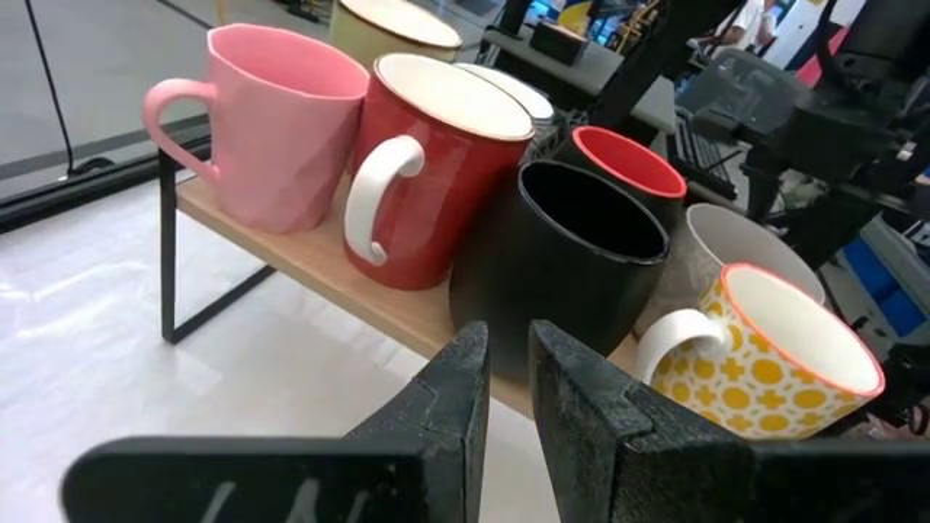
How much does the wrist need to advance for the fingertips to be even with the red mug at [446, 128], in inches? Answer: roughly 5.4 in
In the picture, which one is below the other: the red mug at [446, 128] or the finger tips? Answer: the finger tips
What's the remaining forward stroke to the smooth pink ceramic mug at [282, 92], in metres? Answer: roughly 0.155 m
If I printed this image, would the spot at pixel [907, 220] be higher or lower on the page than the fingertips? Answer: higher
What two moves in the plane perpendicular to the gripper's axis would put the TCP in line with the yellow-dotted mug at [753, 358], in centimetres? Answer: right by 12.1 cm, down by 5.8 cm
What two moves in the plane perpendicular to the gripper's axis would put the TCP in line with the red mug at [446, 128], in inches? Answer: left by 0.8 in, up by 1.6 in
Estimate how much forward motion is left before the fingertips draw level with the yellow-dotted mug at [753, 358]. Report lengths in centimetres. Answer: roughly 9.2 cm
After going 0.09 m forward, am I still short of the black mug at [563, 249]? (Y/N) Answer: Y
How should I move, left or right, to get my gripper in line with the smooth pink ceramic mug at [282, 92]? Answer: left
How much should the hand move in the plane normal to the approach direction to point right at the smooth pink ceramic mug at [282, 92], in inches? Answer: left by 4.1 in, up by 2.3 in
